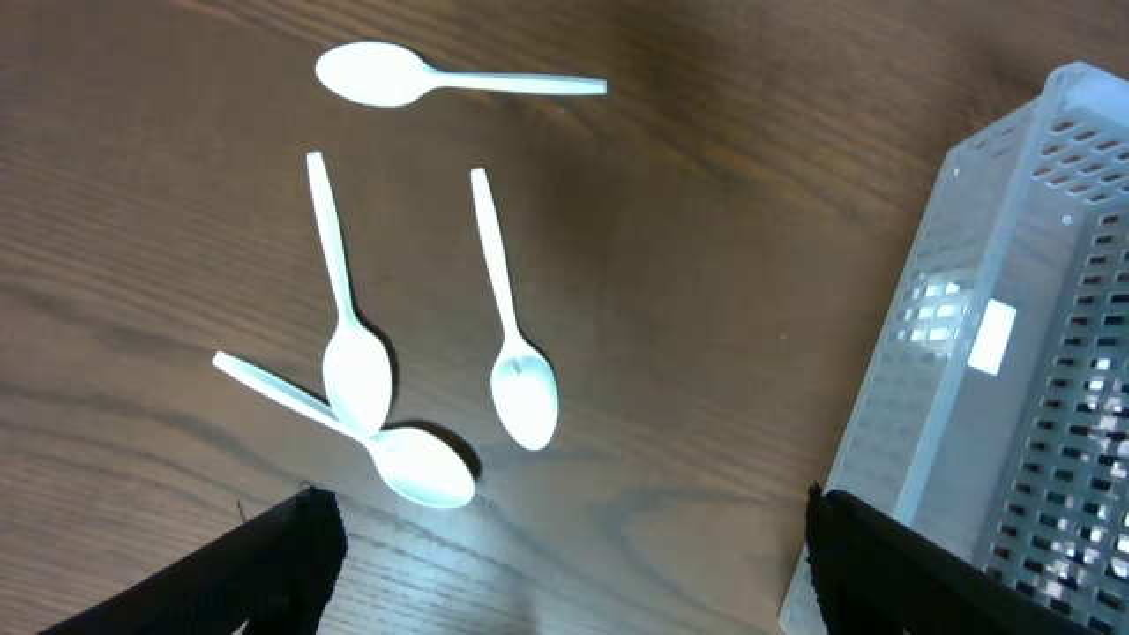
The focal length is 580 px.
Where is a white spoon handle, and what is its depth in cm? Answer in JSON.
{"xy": [314, 164], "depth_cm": 33.8}
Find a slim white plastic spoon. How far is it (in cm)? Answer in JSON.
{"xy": [420, 468], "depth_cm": 32.8}
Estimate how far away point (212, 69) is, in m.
0.34
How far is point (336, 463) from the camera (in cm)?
33.0
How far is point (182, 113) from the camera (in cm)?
33.4
